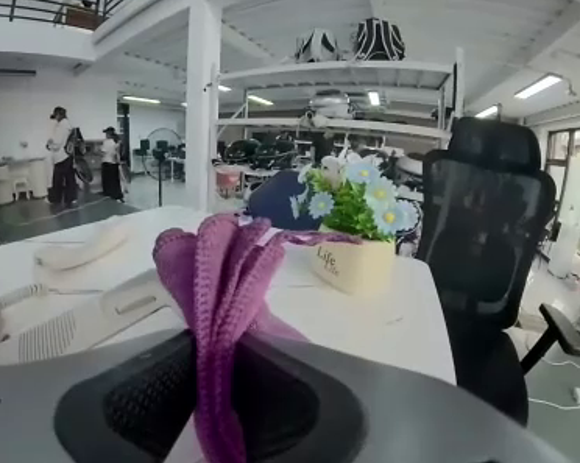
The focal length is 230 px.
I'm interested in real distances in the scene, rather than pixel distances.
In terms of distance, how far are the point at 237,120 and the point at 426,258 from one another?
174.4cm

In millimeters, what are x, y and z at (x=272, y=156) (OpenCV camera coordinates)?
(-129, -603, 1855)

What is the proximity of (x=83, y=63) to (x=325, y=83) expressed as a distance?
3.929 m

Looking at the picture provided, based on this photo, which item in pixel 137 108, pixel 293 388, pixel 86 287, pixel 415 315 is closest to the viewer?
pixel 293 388

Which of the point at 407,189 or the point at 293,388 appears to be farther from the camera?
the point at 407,189

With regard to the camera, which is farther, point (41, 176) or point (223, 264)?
point (41, 176)

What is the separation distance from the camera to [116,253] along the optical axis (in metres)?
0.331

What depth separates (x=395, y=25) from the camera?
1333mm

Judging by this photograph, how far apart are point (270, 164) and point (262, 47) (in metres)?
2.751

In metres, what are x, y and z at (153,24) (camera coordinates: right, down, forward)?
(-1.355, -2.343, 1.742)

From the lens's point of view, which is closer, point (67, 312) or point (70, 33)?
point (67, 312)

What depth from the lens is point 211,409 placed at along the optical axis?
0.276 ft

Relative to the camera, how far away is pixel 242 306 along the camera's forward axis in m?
0.093

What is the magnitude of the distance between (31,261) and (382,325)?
0.540 meters

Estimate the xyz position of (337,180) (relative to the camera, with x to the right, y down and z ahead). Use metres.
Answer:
(0.065, -0.068, 0.322)

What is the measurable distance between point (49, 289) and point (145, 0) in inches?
127.04

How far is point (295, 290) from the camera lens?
0.324 metres

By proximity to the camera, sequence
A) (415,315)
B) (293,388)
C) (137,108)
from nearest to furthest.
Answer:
1. (293,388)
2. (415,315)
3. (137,108)

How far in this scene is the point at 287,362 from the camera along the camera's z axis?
7.8 cm

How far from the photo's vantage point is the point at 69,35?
5.829 feet

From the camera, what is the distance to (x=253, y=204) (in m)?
1.203

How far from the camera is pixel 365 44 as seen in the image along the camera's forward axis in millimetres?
1372

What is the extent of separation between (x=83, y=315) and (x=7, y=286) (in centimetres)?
22.9
